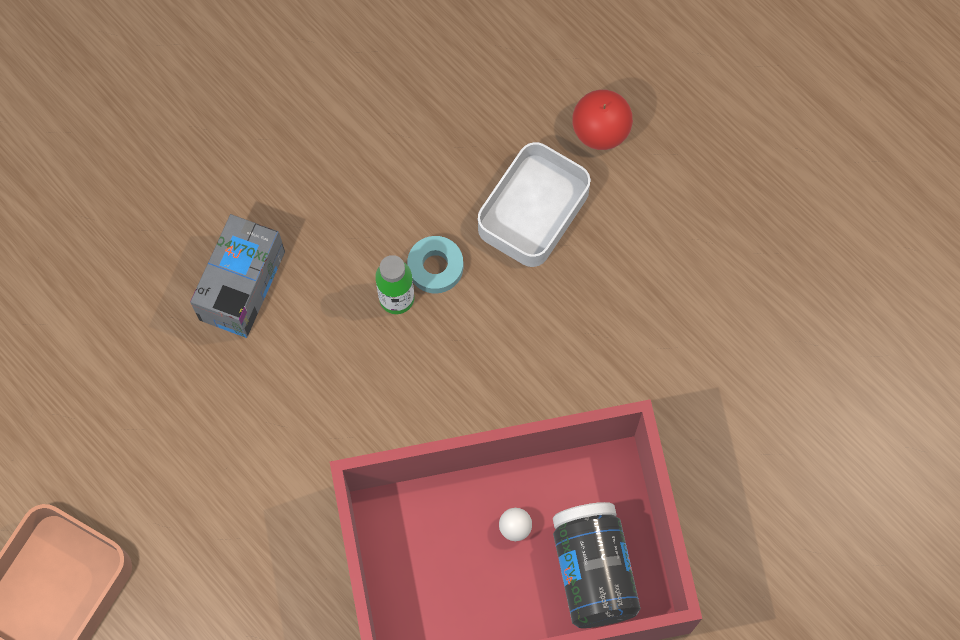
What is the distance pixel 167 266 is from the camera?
2.258 meters

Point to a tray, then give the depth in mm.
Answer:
(533, 204), 2278 mm

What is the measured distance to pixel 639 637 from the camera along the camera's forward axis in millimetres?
2052

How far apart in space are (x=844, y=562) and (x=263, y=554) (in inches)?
27.50

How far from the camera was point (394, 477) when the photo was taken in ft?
7.022

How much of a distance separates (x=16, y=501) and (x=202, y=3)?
701mm

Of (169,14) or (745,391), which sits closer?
(745,391)

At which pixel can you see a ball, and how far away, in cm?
[515, 524], 211.2 cm

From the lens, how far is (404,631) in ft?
6.933

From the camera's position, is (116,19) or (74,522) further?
(116,19)

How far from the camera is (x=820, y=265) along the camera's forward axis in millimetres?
2255

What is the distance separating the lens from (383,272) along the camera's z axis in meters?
2.132

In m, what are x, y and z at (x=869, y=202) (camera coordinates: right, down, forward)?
(0.499, -0.150, 2.281)

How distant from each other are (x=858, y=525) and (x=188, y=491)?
81.3 centimetres

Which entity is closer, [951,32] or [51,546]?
[51,546]

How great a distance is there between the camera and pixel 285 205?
7.488ft

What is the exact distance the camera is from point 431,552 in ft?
7.027

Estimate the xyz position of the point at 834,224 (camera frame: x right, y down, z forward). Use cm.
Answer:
(45.2, -12.2, 227.2)

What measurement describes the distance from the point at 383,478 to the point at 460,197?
15.32 inches
